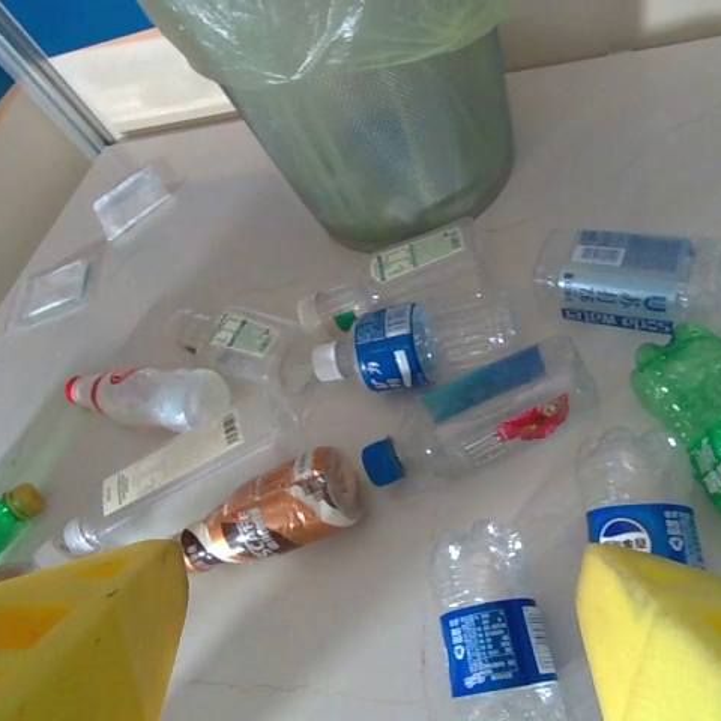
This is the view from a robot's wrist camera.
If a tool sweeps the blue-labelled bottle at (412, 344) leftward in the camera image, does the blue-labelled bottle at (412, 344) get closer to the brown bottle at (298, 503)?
yes
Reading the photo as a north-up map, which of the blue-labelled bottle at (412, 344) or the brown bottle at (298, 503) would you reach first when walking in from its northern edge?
the blue-labelled bottle
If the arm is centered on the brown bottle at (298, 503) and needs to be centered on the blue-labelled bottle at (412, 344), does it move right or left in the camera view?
right
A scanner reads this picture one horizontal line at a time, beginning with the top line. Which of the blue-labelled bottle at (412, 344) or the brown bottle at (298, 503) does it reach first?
the blue-labelled bottle
